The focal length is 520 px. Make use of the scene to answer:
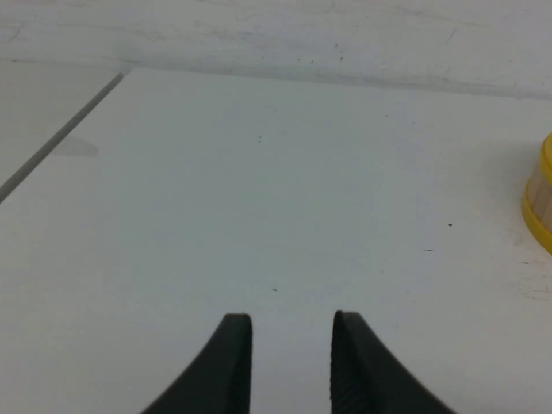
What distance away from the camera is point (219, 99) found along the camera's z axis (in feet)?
2.268

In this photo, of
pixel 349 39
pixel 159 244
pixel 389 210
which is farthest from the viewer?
pixel 349 39

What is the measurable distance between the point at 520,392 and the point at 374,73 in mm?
516

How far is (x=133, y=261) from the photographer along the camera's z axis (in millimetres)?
421

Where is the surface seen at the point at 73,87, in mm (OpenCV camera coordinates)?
(-275, -163, 708)

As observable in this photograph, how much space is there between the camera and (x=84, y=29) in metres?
0.756

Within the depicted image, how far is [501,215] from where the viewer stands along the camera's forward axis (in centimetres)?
49.7

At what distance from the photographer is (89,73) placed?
2.478 feet

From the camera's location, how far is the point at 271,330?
368mm

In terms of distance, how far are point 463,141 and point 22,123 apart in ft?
1.706

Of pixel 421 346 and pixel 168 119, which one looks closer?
pixel 421 346

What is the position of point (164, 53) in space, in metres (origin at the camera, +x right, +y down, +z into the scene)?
(-0.163, -0.224, 0.764)

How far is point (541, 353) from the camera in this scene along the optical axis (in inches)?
14.26

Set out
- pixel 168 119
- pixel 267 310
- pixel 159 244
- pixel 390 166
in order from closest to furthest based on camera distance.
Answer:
pixel 267 310, pixel 159 244, pixel 390 166, pixel 168 119

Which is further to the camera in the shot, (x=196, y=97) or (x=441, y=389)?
(x=196, y=97)

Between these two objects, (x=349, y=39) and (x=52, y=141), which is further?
(x=349, y=39)

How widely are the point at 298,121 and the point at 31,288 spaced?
0.370m

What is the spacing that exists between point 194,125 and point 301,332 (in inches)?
13.31

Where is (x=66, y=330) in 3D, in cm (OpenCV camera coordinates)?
(-14.5, 8.6, 36.0)

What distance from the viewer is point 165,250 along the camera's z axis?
0.434 m

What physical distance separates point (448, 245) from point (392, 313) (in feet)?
0.344

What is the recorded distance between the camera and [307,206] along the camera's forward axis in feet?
1.625

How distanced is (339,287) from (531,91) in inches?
19.93
